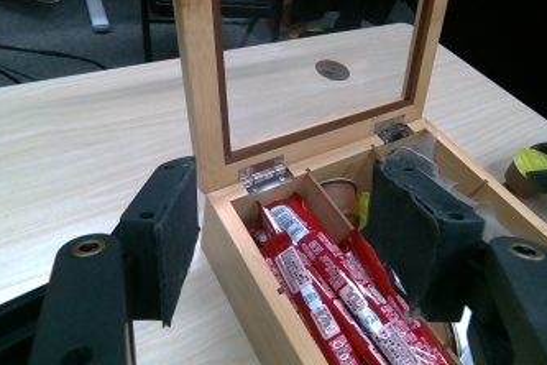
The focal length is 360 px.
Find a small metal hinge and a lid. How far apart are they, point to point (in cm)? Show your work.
Small metal hinge: at (263, 176), depth ≈ 26.0 cm
Lid: at (342, 79), depth ≈ 28.0 cm
Difference in the image plane ≈ 9.8 cm
Depth difference = 28.0 - 26.0 = 2.0 cm
Distance = √(difference in the image plane² + depth difference²) = √(9.8² + 2.0²) = 10.0 cm
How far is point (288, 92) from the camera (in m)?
0.26
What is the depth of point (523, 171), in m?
0.37
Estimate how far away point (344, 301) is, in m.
0.21
